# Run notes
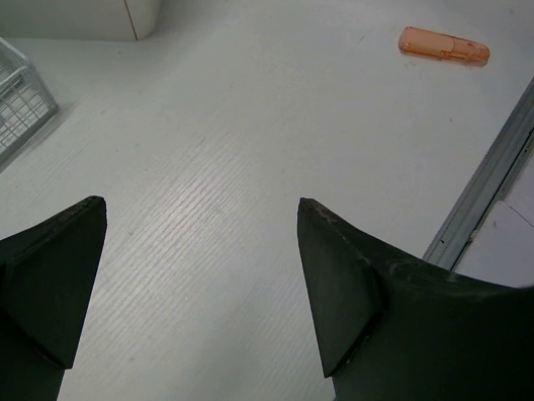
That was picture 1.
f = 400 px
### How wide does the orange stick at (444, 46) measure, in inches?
1.0 inches

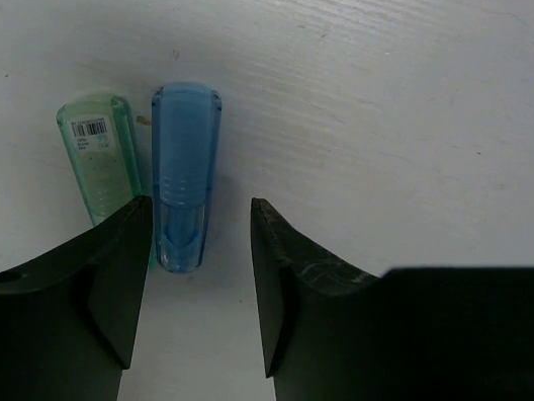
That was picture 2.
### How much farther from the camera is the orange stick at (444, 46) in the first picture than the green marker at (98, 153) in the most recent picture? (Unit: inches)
9.1 inches

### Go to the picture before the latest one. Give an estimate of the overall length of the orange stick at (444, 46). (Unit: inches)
3.4 inches

